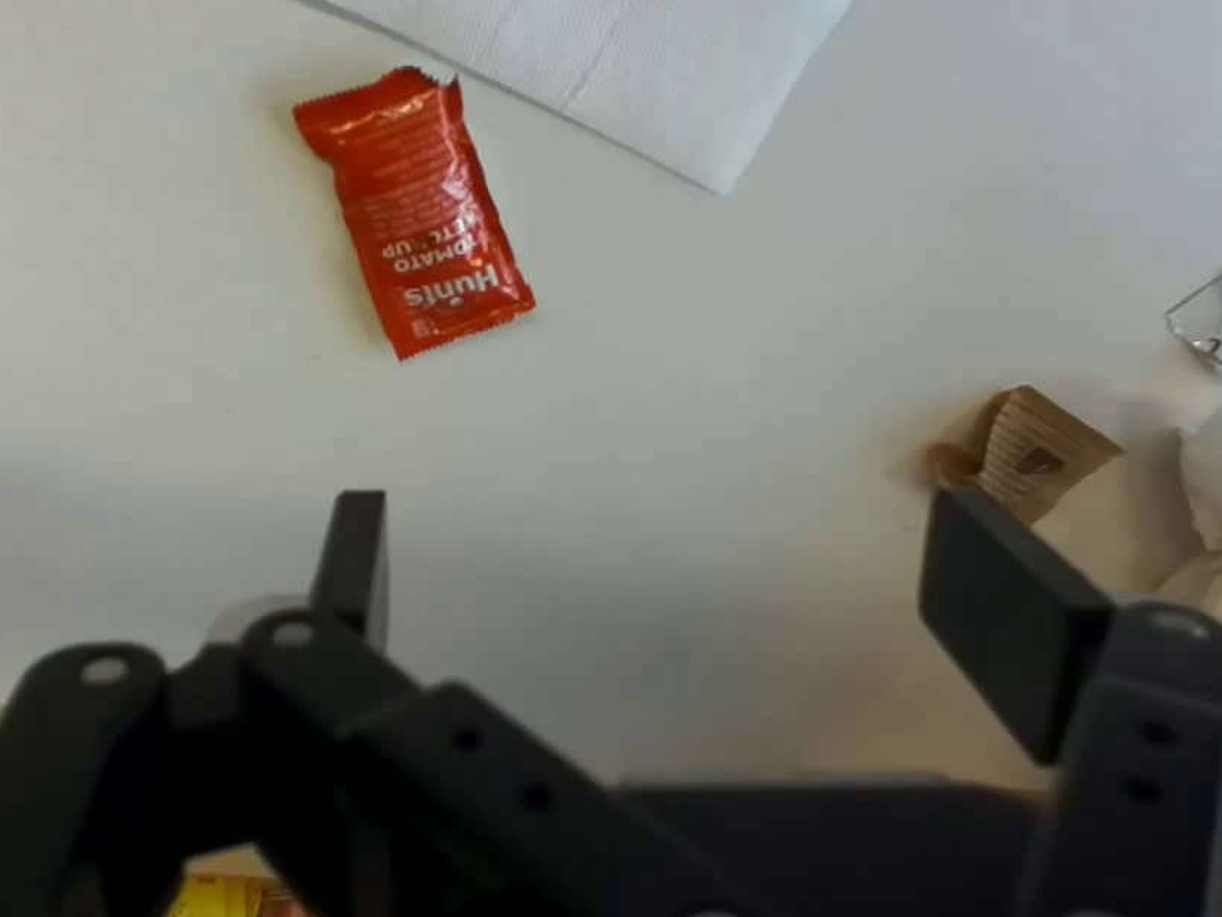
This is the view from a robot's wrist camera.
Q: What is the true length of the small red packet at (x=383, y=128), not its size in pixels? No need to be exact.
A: Roughly 6cm.
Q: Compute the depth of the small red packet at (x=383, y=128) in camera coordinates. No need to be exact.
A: 24cm or so.
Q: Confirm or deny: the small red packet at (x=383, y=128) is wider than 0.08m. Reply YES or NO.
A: NO
